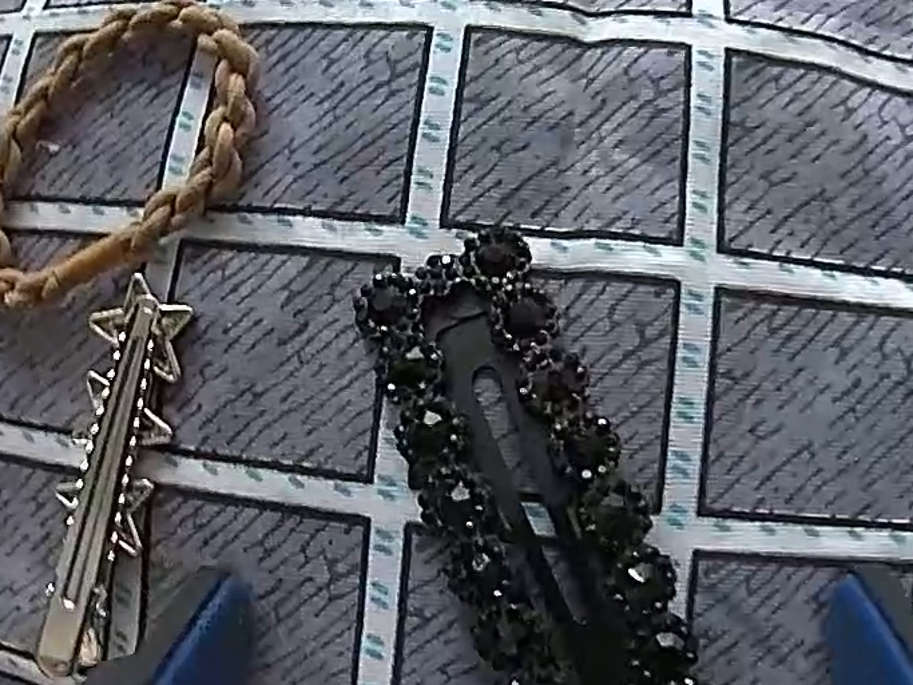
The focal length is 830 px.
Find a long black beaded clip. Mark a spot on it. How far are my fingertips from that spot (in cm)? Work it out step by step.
Where the fingertips would meet: at (541, 586), depth ~ 12.9 cm
Long black beaded clip: at (598, 669), depth ~ 11.0 cm
Ahead = object depth - fingertip depth = 11.0 - 12.9 = -1.9 cm
Right of the fingertips ~ 0.8 cm
Down from the fingertips ~ 0.7 cm
Straight-line distance = sqrt(ahead**2 + right**2 + down**2) = sqrt((-1.9)**2 + 0.8**2 + 0.7**2) = 2.2 cm
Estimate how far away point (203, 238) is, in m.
0.12
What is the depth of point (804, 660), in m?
0.12
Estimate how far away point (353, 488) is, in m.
0.12
